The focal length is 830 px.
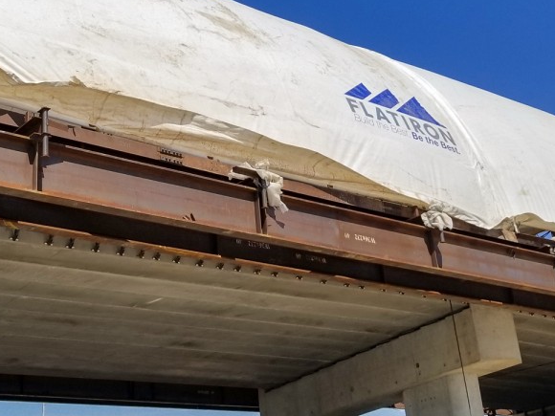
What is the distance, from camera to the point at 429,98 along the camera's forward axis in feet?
56.9

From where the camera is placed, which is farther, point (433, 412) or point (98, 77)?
point (433, 412)

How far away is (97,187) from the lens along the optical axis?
11394mm

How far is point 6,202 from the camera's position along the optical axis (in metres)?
11.2

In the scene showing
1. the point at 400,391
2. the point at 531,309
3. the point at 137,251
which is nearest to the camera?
the point at 137,251

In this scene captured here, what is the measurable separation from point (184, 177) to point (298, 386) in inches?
598

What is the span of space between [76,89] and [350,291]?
28.9 ft

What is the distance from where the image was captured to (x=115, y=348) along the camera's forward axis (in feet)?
69.6

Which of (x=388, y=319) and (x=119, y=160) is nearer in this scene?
(x=119, y=160)

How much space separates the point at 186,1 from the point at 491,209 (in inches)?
284

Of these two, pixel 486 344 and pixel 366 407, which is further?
pixel 366 407

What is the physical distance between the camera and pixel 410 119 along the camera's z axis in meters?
16.1

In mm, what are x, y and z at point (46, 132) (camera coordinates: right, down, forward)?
(-3092, -1003, 10823)

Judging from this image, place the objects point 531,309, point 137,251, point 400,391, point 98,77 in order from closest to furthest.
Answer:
point 98,77 < point 137,251 < point 531,309 < point 400,391

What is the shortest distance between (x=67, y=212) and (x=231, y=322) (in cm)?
857

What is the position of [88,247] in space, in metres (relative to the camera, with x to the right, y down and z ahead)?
(-3.13, 0.65, 13.59)

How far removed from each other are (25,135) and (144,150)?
200cm

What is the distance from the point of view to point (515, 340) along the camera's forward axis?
19520 millimetres

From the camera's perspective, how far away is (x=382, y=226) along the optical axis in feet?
48.5

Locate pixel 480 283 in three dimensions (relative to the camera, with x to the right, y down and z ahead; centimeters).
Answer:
(405, 148, 1748)

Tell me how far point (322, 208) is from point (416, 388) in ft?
29.2

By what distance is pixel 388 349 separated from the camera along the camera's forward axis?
22.4m

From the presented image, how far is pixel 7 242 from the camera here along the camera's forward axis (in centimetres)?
1306
